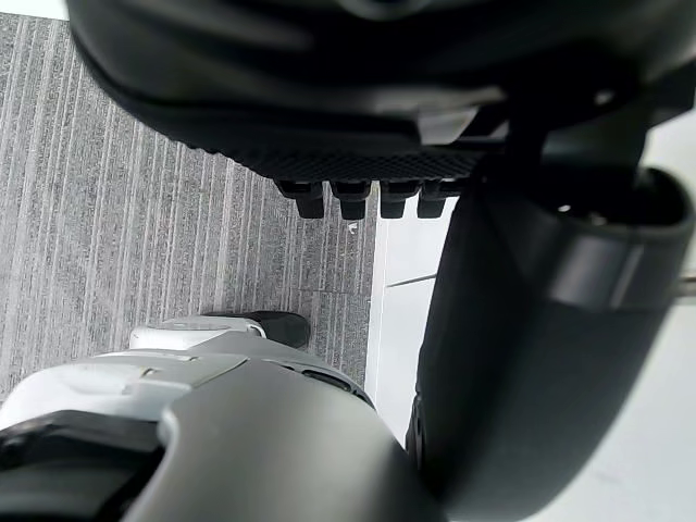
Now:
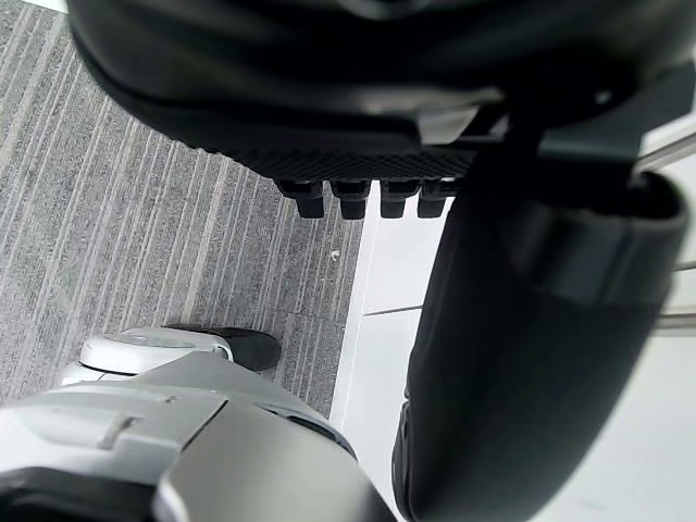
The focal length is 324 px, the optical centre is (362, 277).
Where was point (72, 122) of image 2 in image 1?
[83, 129]
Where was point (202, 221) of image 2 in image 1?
[219, 210]
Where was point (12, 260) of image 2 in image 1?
[55, 270]
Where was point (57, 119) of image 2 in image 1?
[69, 128]
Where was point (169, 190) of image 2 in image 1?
[183, 184]
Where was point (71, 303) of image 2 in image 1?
[113, 303]
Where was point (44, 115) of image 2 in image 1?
[57, 127]
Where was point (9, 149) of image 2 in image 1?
[32, 165]
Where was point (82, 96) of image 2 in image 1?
[88, 101]
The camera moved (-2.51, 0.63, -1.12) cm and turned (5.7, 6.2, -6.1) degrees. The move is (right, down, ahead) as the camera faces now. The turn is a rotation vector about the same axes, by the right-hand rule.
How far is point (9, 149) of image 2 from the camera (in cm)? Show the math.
Same point in image 1: (32, 165)
Lens distortion: too large to triangulate
Estimated depth ≈ 50.5 cm
